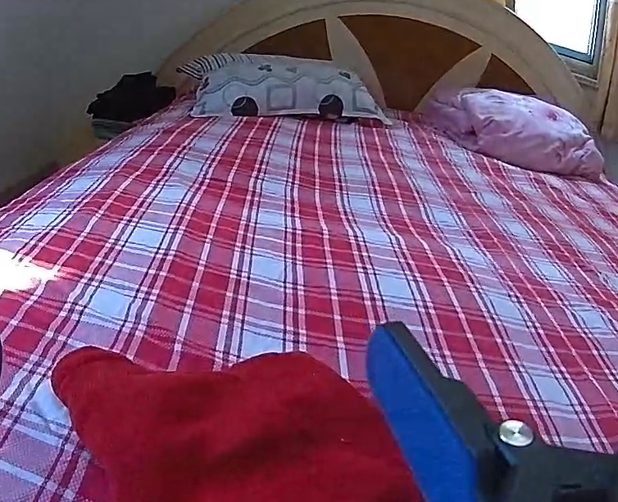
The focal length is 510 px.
### is the spot at 164,188 further away than 200 cm from cam
No.

### is the spot at 453,440 further away than 5 cm from cam
Yes.

### is the spot at 3,218 further away than 30 cm from cam
Yes.

### is the spot at 137,78 further away than 300 cm from cam
No.

### is the spot at 521,105 further away than 380 cm from cam
No.

### is the spot at 279,229 further away than 40 cm from cam
Yes.

